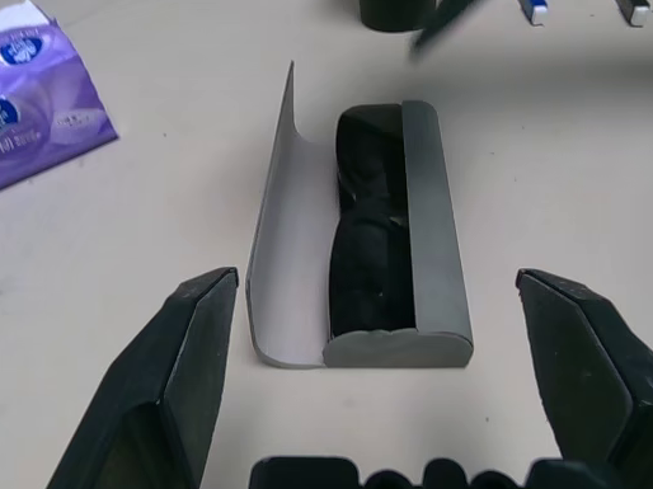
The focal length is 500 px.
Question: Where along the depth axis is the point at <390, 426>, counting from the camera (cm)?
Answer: Maybe 18 centimetres.

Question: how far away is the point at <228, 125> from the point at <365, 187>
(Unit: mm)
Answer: It's about 134 millimetres.

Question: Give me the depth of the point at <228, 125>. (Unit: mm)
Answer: Somewhere near 331 millimetres.

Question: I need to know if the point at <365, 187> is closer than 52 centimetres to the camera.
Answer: Yes.

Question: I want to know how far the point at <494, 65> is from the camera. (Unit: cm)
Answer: The depth is 35 centimetres.

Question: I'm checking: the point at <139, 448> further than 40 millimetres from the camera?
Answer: Yes.

